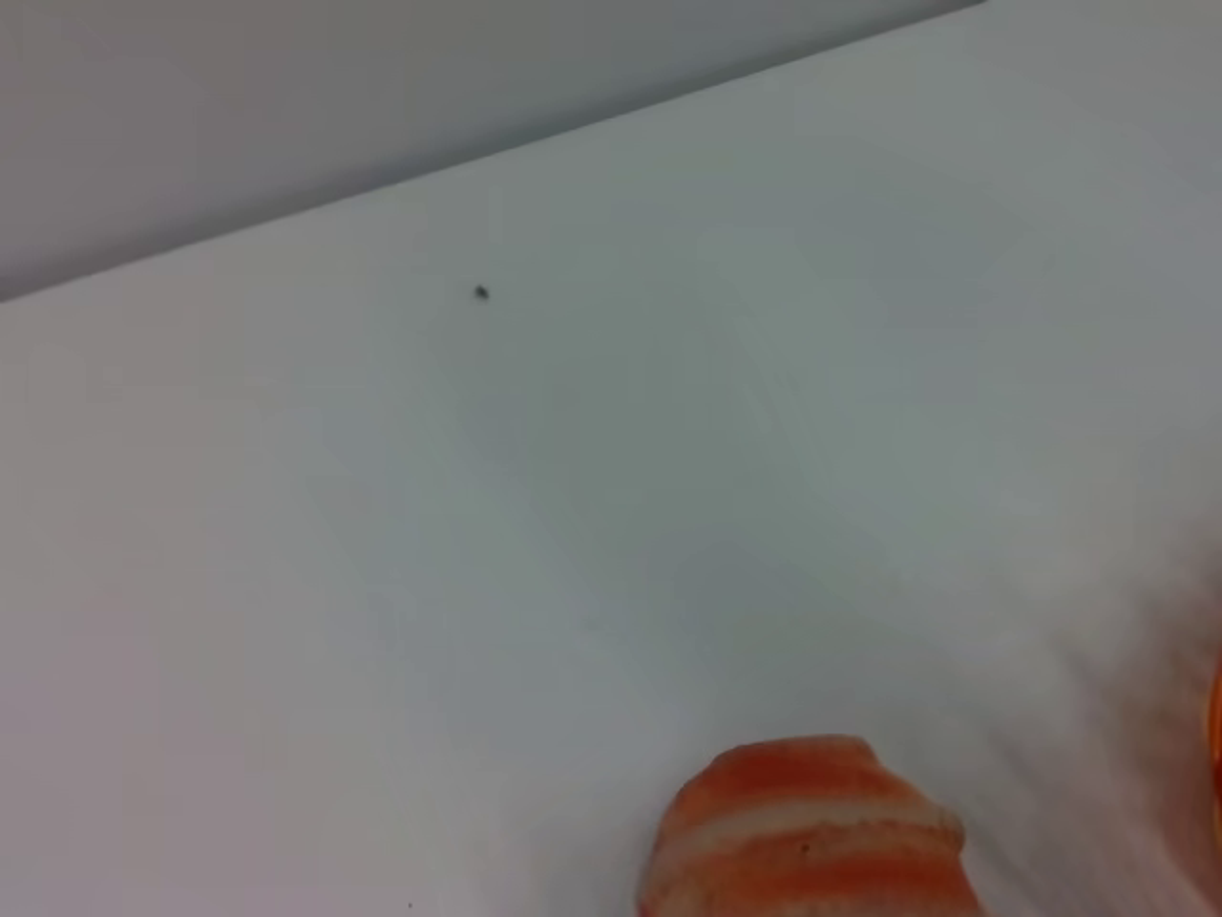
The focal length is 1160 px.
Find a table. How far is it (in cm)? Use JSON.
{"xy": [363, 383], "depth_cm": 31.5}
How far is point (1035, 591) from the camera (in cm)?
29.4
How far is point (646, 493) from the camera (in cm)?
30.0
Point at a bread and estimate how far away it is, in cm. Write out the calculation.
Position in the image: (812, 831)
Opposite edges: (659, 826), (961, 826)
Apparent size = 961 - 659 = 302 px
True size: about 5.6 cm
Distance from the camera = focal length * true size / apparent size = 1160 * 5.6 / 302 = 21.5 cm
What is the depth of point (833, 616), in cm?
28.2
